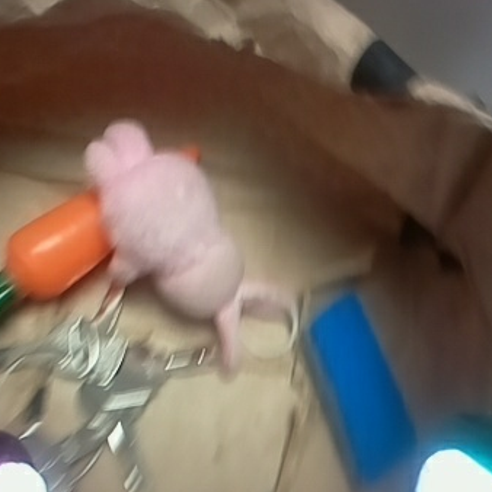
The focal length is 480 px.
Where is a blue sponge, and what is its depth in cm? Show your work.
Location: (358, 390)
Edges: (327, 309), (388, 470)
Span in pixels = √((388 - 327)² + (470 - 309)²) = 172 px
Real span ≈ 6.6 cm
Distance from the camera = focal length × real span / span in pixels = 480 × 6.6 / 172 = 18.4 cm
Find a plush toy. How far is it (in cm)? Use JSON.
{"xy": [168, 236], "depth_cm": 17.0}
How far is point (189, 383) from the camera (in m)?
0.201
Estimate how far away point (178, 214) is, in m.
0.170
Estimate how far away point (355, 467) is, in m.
0.181
